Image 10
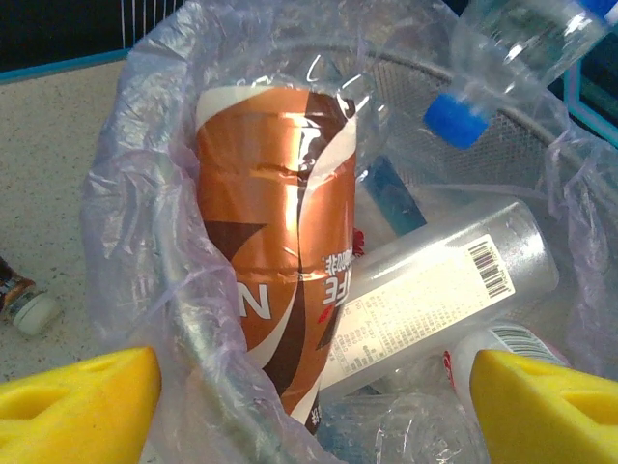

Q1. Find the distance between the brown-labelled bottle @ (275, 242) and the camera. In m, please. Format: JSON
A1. {"result_m": 0.119}

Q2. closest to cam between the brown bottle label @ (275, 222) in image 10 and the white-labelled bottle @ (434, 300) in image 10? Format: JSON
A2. {"result": "brown bottle label"}

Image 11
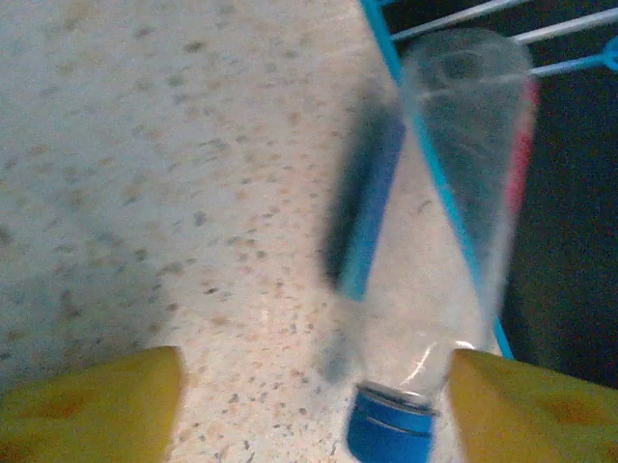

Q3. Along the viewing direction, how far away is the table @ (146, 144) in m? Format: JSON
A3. {"result_m": 0.093}

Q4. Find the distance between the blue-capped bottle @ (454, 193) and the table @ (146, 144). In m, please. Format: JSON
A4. {"result_m": 0.096}

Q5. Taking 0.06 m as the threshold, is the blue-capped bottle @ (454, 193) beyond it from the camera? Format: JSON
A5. {"result": true}

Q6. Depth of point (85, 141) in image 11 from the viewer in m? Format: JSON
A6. {"result_m": 0.083}

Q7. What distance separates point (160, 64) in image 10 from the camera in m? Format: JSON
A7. {"result_m": 0.120}

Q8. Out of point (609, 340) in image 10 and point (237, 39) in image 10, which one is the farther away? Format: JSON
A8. {"result": "point (609, 340) in image 10"}

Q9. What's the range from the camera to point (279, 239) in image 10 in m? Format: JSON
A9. {"result_m": 0.118}

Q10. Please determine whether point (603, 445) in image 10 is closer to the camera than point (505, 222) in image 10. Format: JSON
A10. {"result": true}

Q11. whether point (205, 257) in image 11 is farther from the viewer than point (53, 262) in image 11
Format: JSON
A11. {"result": true}

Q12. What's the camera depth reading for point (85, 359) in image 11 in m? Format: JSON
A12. {"result_m": 0.086}

